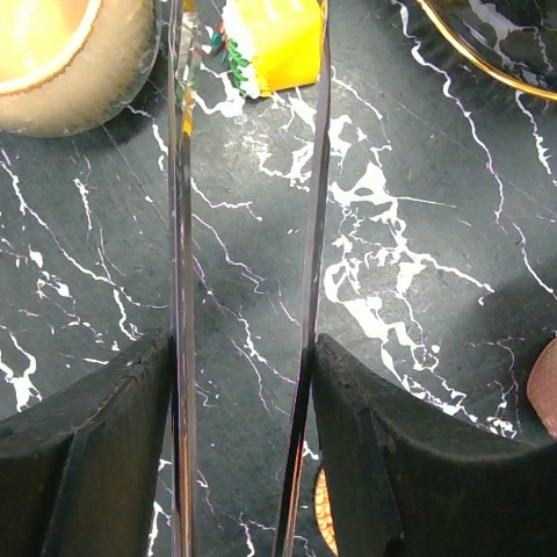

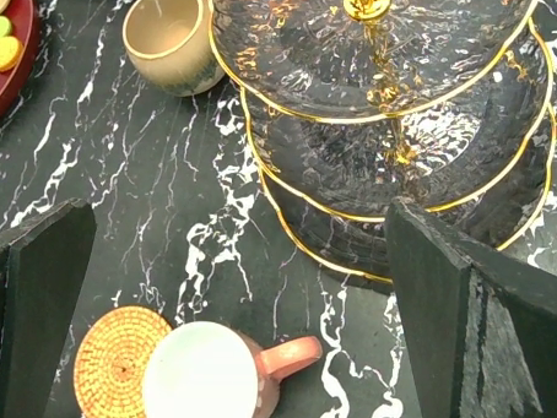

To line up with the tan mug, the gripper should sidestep left.
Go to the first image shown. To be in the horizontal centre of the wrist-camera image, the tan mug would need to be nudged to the right.
